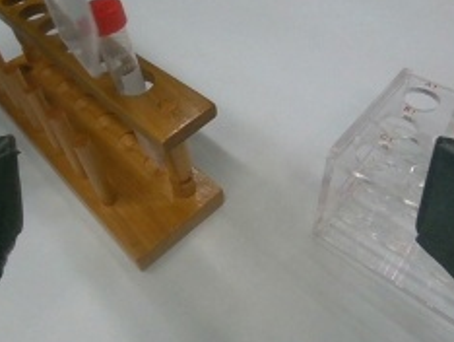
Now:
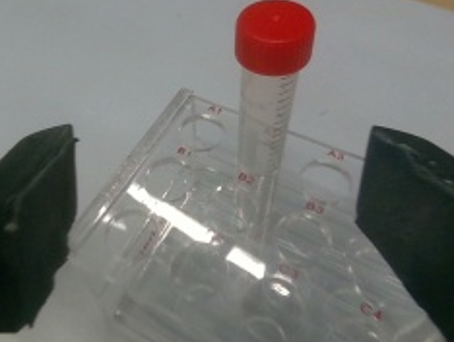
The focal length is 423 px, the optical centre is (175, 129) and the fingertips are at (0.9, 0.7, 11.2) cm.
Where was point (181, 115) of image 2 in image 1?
[403, 86]
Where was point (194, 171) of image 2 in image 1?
[416, 125]
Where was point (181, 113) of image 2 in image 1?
[403, 85]
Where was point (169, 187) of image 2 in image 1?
[392, 135]
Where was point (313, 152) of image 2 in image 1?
out of view
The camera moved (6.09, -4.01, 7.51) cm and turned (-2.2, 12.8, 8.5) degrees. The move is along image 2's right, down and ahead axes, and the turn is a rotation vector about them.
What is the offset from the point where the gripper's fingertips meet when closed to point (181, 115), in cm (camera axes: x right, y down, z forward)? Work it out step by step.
Match in image 1: (403, 86)
Lens distortion: small
Without the rotation = (403, 86) rotated by (2.2, -12.8, -8.5) degrees = (285, 50)
Disparity in x = 285 − 181 = 104 px
Pixels from centre = 285 − 175 = 110 px
Depth = (focal length × move right − pixels from centre × move ahead) / disparity = (423 × 6.09 − 110 × 7.51) / 104 = (2576.07 − 826.1) / 104 = 1749.97 / 104 = 16.8 cm
Right of the camera = (x − centre x) × depth / focal length = (181 − 175) × 16.8 / 423 = 0.2 cm
Down from the camera = (y − centre y) × depth / focal length = (115 − 129) × 16.8 / 423 = -0.6 cm
Offset = (right, down, depth) − fingertips = (0.2, -0.6, 16.8) − (0.9, 0.7, 11.2) = (-0.7, -1.3, 5.6) cm
If I closed now, would that point be between the fingertips? no
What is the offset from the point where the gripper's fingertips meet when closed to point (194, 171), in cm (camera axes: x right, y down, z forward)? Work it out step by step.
Match in image 1: (416, 125)
Lens distortion: small
Without the rotation = (416, 125) rotated by (2.2, -12.8, -8.5) degrees = (300, 84)
Disparity in x = 300 − 194 = 106 px
Pixels from centre = 300 − 175 = 125 px
Depth = (focal length × move right − pixels from centre × move ahead) / disparity = (423 × 6.09 − 125 × 7.51) / 106 = (2576.07 − 938.75) / 106 = 1637.32 / 106 = 15.4 cm
Right of the camera = (x − centre x) × depth / focal length = (194 − 175) × 15.4 / 423 = 0.7 cm
Down from the camera = (y − centre y) × depth / focal length = (171 − 129) × 15.4 / 423 = 1.5 cm
Offset = (right, down, depth) − fingertips = (0.7, 1.5, 15.4) − (0.9, 0.7, 11.2) = (-0.2, 0.8, 4.2) cm
If I closed now, would that point be between the fingertips? no
